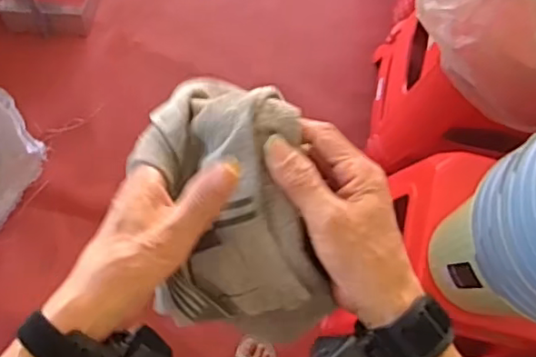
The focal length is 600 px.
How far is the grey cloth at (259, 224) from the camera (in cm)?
44.5
